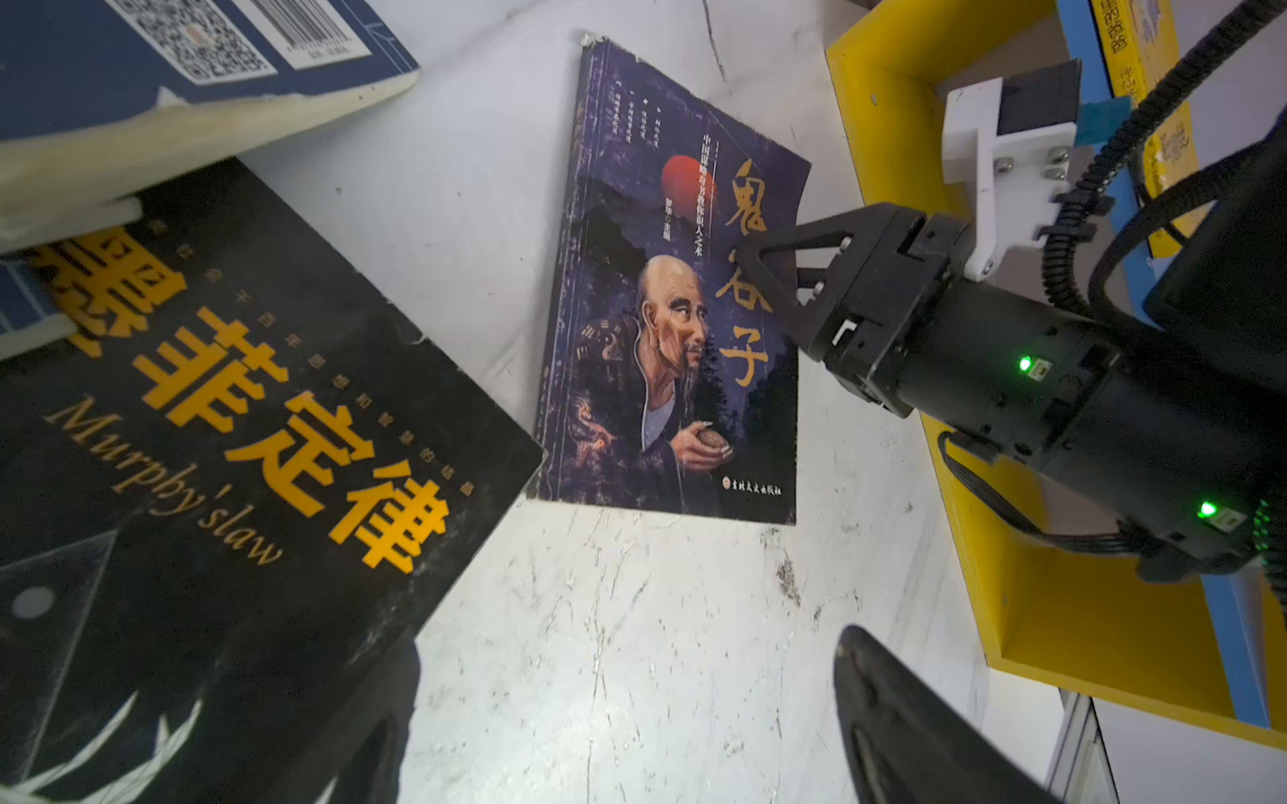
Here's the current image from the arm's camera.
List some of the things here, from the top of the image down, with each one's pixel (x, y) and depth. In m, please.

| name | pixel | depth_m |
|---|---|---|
| yellow book | [1139, 41] | 0.256 |
| dark purple book | [669, 380] | 0.219 |
| black book | [244, 482] | 0.123 |
| yellow shelf box | [1086, 624] | 0.392 |

